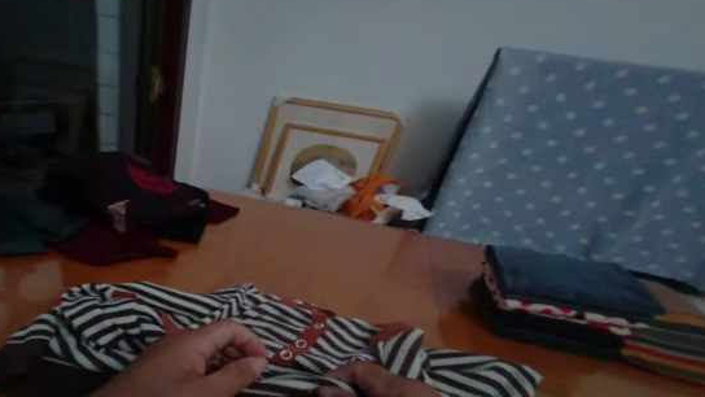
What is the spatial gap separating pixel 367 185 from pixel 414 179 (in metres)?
0.167

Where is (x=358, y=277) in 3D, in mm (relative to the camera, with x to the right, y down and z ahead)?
(8, 164, 652)

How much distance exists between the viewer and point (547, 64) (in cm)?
128.5

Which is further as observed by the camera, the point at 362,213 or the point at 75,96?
the point at 75,96

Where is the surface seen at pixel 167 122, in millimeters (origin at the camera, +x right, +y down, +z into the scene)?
(-637, -352, 1369)

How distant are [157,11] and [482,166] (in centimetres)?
114.8

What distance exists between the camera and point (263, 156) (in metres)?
1.639

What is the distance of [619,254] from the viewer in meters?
1.503

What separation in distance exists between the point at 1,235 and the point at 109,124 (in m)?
1.106

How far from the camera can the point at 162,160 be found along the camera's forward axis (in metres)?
1.412

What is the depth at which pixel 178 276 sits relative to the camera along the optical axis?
1.706 ft

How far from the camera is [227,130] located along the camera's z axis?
1.607m

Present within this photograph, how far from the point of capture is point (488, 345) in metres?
0.541

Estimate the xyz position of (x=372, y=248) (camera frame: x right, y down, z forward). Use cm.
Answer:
(3.4, 12.3, 78.2)

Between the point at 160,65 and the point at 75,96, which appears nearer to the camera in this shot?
the point at 160,65

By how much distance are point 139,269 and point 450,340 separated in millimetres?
422

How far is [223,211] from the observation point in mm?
790

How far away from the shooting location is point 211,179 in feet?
5.560

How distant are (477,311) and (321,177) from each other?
0.995m

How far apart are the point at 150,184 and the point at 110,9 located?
106.4cm
